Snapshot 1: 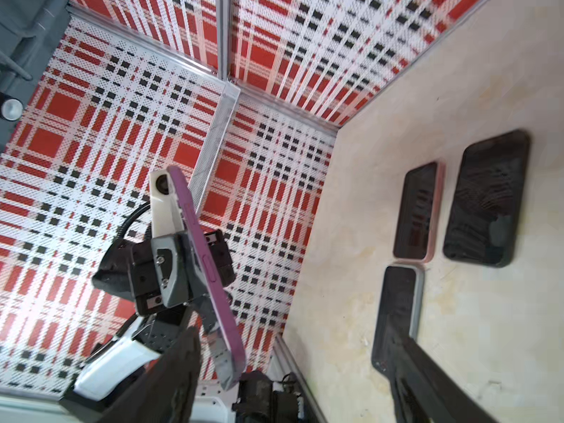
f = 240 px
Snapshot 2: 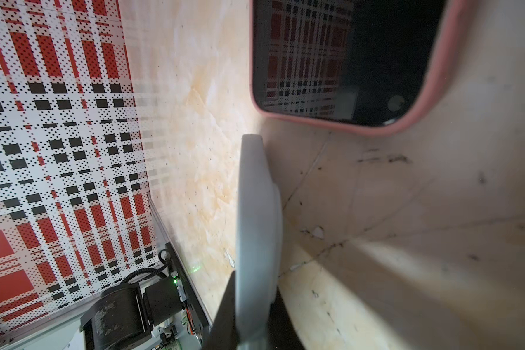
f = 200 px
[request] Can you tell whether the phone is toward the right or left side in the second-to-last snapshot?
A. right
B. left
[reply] A
